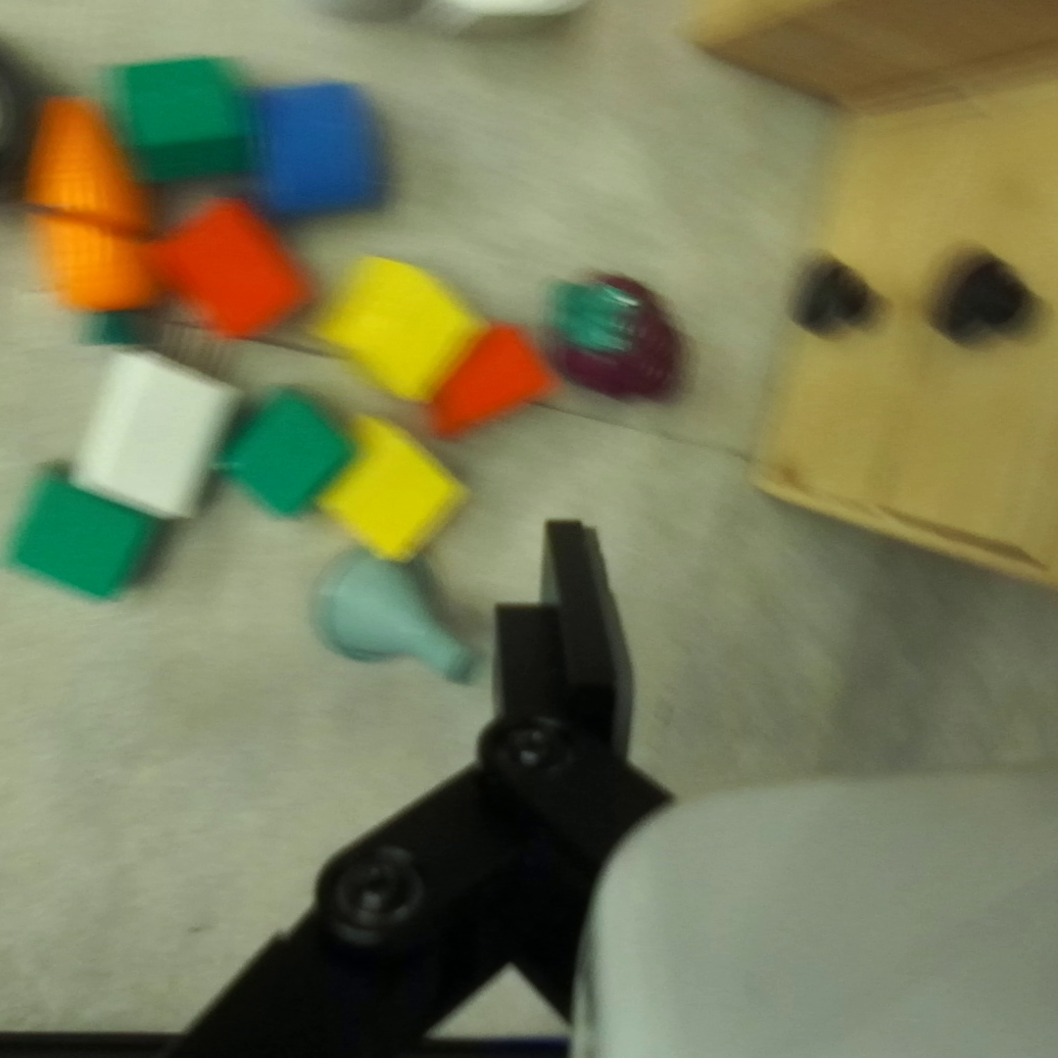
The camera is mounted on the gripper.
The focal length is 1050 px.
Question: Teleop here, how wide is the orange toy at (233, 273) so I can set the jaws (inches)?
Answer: Around 1.5 in

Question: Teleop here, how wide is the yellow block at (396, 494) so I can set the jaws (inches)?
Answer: Around 1.7 in

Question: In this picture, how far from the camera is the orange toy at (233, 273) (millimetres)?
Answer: Around 365 mm

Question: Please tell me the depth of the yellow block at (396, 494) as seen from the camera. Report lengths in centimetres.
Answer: Around 40.4 cm

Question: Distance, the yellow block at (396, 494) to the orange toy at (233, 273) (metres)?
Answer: Around 0.101 m

